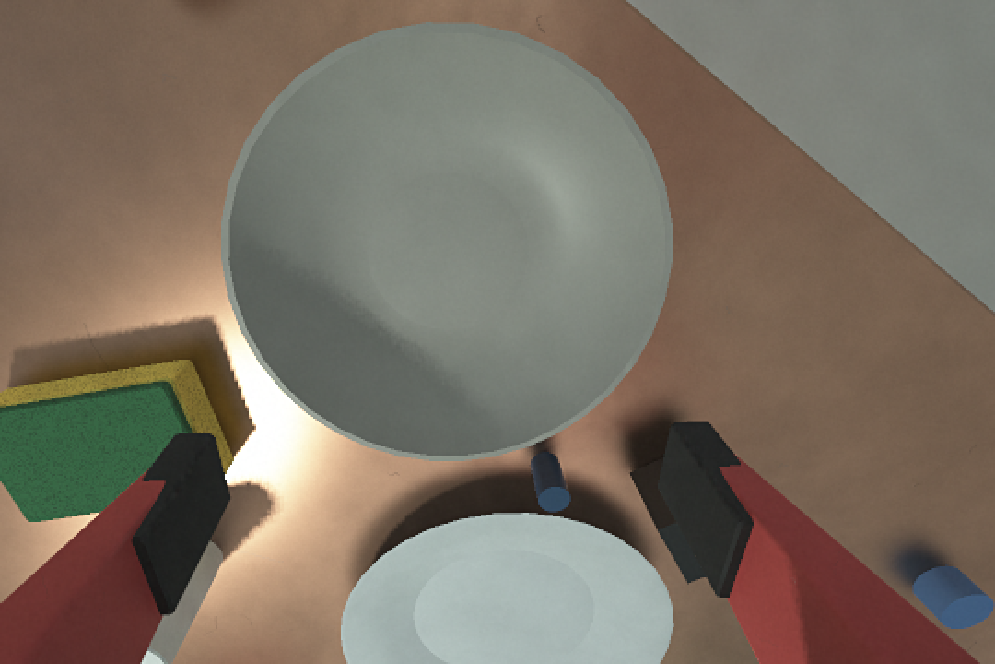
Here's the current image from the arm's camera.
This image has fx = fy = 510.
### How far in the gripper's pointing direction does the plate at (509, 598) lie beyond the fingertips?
The axial distance from the jaws to the plate at (509, 598) is 5.5 in.

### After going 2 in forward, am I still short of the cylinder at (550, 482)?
yes

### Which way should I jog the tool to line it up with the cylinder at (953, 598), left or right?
The side of the gripper that the cylinder at (953, 598) is on is the right.

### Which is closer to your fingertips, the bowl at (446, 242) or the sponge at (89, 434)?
The hand is nearer to either the bowl at (446, 242) or the sponge at (89, 434), and that one is the bowl.

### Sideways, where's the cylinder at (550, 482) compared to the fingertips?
With respect to the gripper tips, the lateral displacement of the cylinder at (550, 482) is 2.2 in right.

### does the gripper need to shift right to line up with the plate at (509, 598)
yes

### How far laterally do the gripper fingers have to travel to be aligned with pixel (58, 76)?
Laterally, pixel (58, 76) lies away from the gripper tips by 6.3 in left.

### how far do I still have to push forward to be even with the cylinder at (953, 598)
The along-axis distance from the fingertips to the cylinder at (953, 598) works out to 4.7 in.

